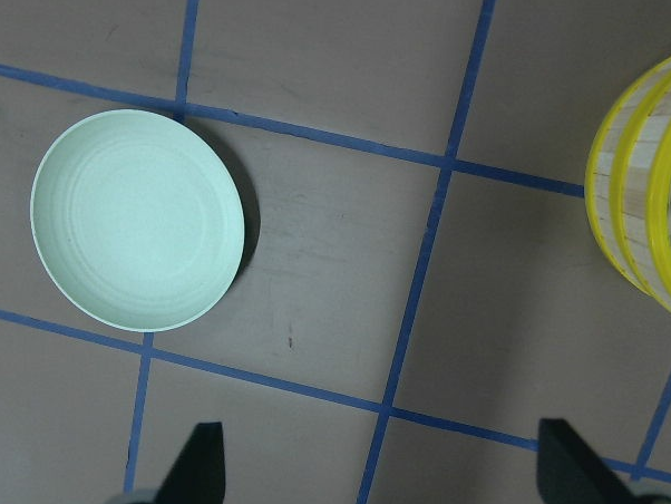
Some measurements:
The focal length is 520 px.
How far away from the viewer does the spot at (12, 77) sit? Roughly is fine. The camera is 0.47 m from the spot at (12, 77).
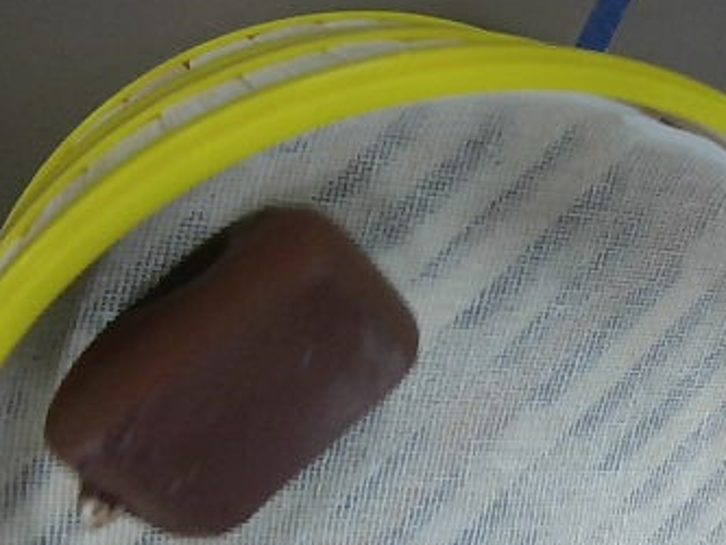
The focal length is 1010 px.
How far away from the viewer does the spot at (86, 474) sit? Roughly is fine. The camera is 0.20 m from the spot at (86, 474).
